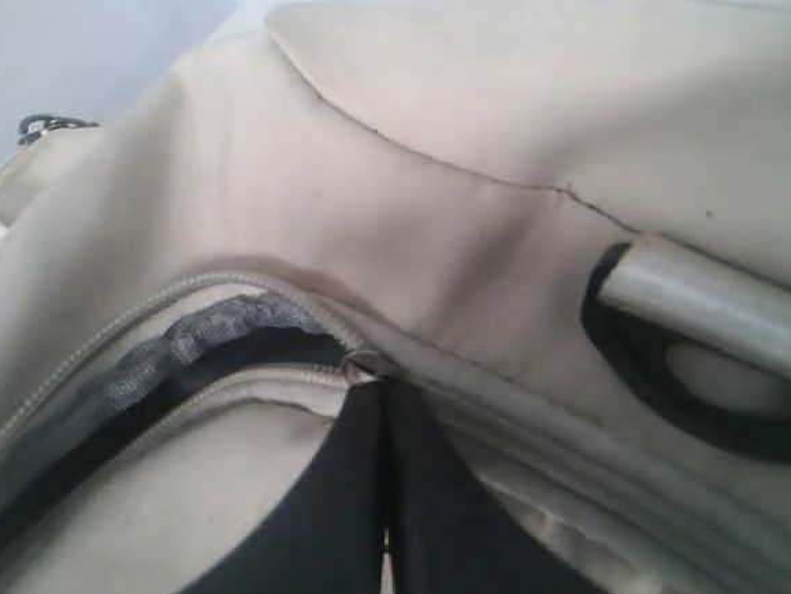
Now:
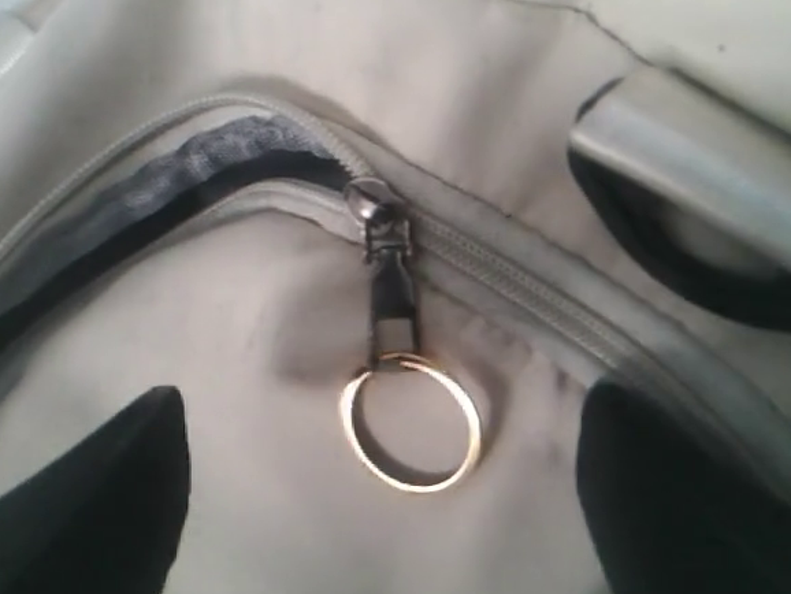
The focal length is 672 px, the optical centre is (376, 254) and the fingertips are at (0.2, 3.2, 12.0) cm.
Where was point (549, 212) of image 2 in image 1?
[553, 375]
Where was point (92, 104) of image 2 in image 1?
[73, 296]
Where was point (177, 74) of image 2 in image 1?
[159, 259]
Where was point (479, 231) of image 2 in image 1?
[481, 396]
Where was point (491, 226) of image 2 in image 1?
[493, 390]
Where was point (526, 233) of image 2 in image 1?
[529, 396]
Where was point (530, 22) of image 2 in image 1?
[518, 202]
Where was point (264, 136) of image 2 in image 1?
[252, 314]
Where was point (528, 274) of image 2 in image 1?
[535, 435]
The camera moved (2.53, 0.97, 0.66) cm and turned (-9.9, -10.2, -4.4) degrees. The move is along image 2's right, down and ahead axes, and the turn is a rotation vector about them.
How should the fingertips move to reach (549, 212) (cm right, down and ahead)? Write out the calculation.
Match in image 1: (553, 375)
Lens distortion: small
With the camera's turn undone = (553, 375) rotated by (9.9, 10.2, 4.4) degrees = (678, 280)
Parallax in x = 678 − 549 = 129 px
Pixels from centre = 678 − 376 = 302 px
Depth = (focal length × move right − pixels from centre × move ahead) / parallax = (672 × 2.53 − 302 × 0.66) / 129 = (1700.16 − 199.32) / 129 = 1500.84 / 129 = 11.6 cm
Right of the camera = (x − centre x) × depth / focal length = (549 − 376) × 11.6 / 672 = 3.0 cm
Down from the camera = (y − centre y) × depth / focal length = (212 − 254) × 11.6 / 672 = -0.7 cm
From the fingertips = (right, down, depth) − fingertips = (3.0, -0.7, 11.6) − (0.2, 3.2, 12.0) = (2.8, -3.9, -0.4) cm
Is that point where the fingertips would close? no
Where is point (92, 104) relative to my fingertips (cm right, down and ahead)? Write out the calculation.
Match in image 1: (73, 296)
Lens distortion: small
With the camera's turn undone = (73, 296) rotated by (9.9, 10.2, 4.4) degrees = (208, 163)
Parallax in x = 208 − 92 = 116 px
Pixels from centre = 208 − 376 = -168 px
Depth = (focal length × move right − pixels from centre × move ahead) / parallax = (672 × 2.53 − (-168) × 0.66) / 116 = (1700.16 − (-110.88)) / 116 = 1811.04 / 116 = 15.6 cm
Right of the camera = (x − centre x) × depth / focal length = (92 − 376) × 15.6 / 672 = -6.6 cm
Down from the camera = (y − centre y) × depth / focal length = (104 − 254) × 15.6 / 672 = -3.5 cm
From the fingertips = (right, down, depth) − fingertips = (-6.6, -3.5, 15.6) − (0.2, 3.2, 12.0) = (-6.8, -6.7, 3.6) cm
Is that point where the fingertips would close? no
